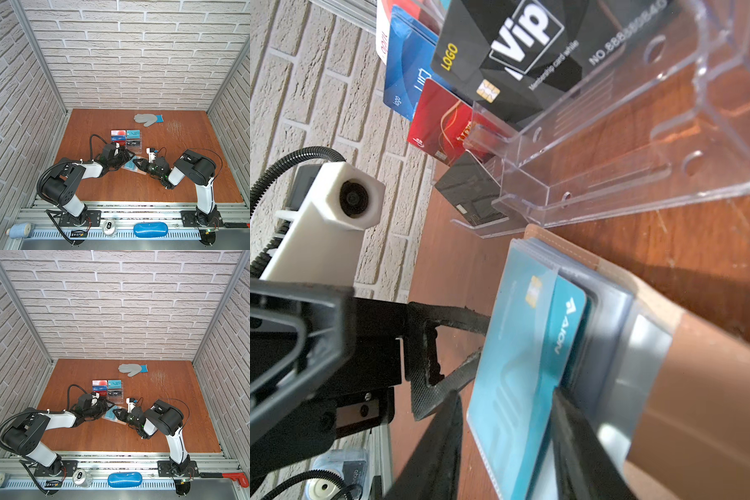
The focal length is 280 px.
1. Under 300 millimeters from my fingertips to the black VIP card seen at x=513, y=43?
Yep
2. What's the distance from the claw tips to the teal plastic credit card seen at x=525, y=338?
Roughly 27 millimeters
